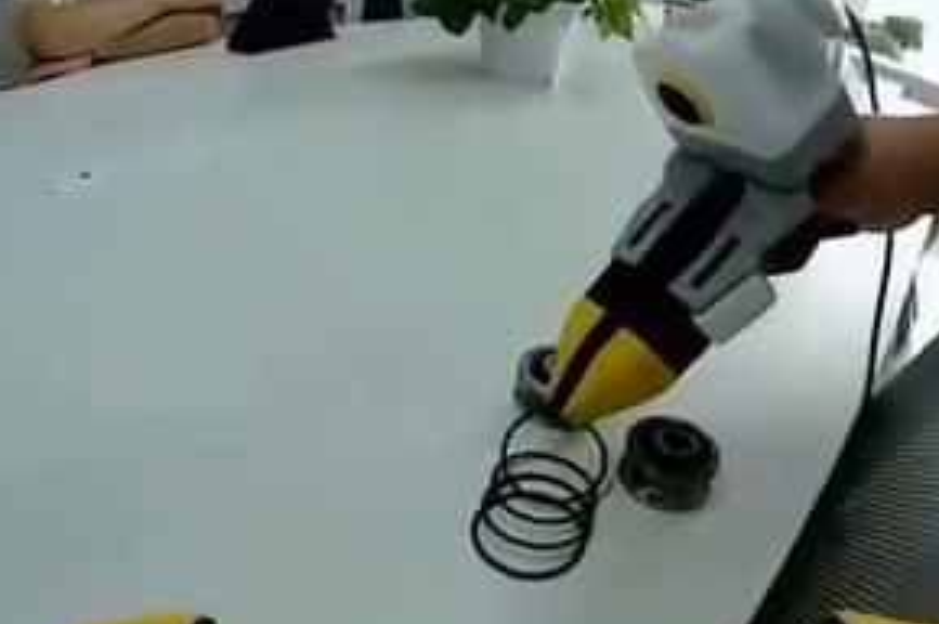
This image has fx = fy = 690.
Width of the wheel greater than 10 centimetres? Answer in JSON.
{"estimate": false}
How far off is the wheel from whoever took this picture, in cm? Answer in JSON.
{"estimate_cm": 27.3}
